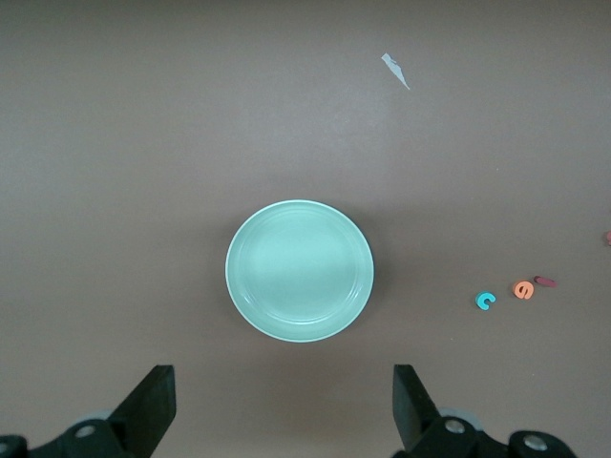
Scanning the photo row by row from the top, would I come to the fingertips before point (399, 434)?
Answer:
yes
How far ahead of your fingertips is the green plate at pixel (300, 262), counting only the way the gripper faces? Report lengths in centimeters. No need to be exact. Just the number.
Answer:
35
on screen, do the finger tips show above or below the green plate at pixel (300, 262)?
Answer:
below
